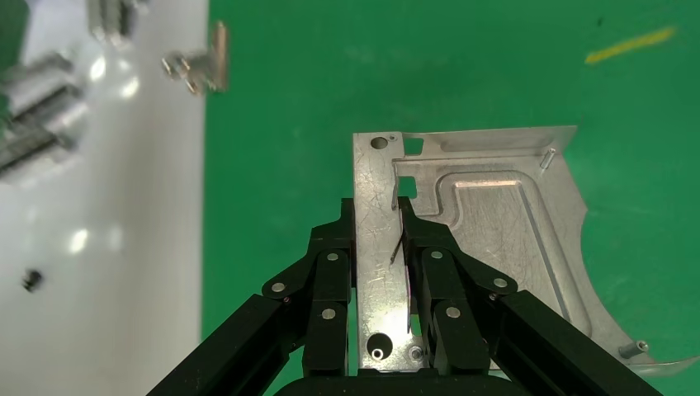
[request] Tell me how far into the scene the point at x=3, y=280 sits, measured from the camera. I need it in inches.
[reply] Somewhere near 16.0 in.
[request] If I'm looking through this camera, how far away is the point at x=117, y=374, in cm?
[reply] 33.9 cm, roughly.
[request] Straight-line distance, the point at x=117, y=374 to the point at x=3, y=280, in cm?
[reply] approx 20.1 cm
